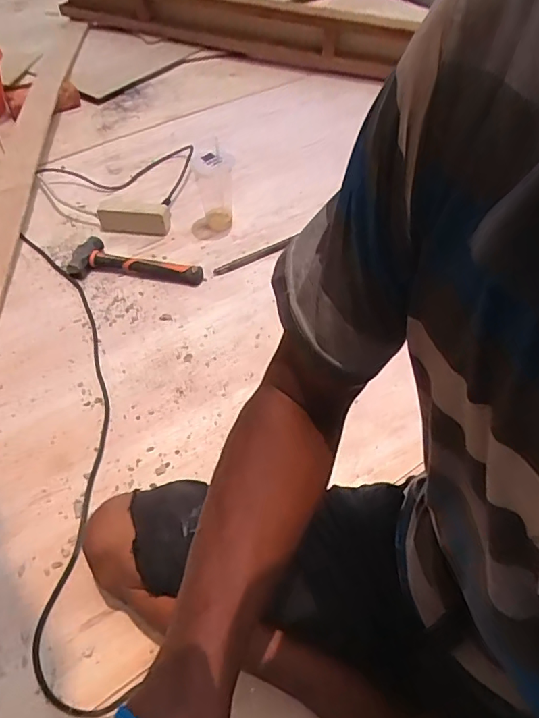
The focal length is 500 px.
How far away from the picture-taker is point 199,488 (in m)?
0.65

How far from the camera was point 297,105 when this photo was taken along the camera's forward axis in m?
1.45

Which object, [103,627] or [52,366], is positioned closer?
[103,627]

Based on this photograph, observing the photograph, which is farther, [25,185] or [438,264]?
[25,185]

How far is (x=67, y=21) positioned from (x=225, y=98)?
601 mm

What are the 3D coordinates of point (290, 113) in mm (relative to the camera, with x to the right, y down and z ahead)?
(60, -698, 1427)

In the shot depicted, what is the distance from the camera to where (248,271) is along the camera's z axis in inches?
41.42

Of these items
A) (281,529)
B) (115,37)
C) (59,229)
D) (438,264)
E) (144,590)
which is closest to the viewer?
(438,264)

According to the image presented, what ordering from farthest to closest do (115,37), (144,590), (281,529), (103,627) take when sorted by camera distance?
(115,37), (103,627), (144,590), (281,529)

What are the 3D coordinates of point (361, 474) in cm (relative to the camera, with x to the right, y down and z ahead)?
(13.9, 17.5, 76.4)

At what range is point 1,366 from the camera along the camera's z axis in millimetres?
878

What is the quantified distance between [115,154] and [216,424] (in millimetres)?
877

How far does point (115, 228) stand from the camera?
109.4cm

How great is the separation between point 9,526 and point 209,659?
0.57 meters

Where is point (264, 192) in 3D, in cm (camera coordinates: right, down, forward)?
(-1.2, -40.1, 121.1)

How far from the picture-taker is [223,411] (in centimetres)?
84.0

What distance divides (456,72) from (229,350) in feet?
2.41

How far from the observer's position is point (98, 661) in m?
0.62

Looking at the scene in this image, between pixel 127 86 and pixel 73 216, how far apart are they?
0.65 metres

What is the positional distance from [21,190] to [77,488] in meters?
0.77

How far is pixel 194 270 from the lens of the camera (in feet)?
3.35

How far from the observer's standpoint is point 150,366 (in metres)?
0.90

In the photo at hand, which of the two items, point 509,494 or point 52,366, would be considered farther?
point 52,366
